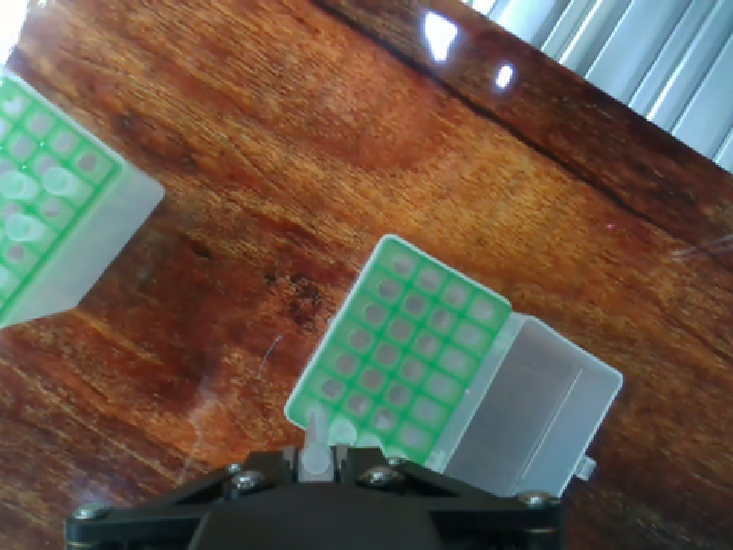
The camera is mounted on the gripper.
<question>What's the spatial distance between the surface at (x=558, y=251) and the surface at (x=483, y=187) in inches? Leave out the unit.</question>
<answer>2.9</answer>
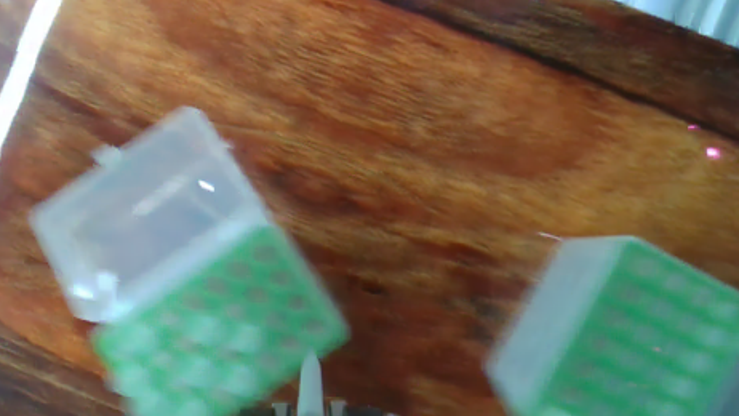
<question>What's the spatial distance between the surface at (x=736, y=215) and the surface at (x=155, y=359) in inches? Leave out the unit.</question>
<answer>17.1</answer>
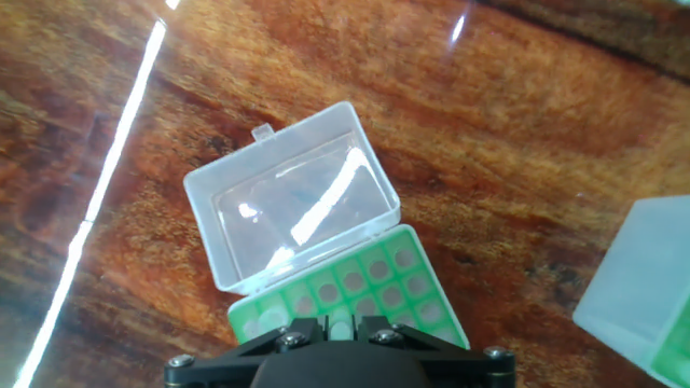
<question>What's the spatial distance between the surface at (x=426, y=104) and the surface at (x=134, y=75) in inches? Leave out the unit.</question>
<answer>10.1</answer>
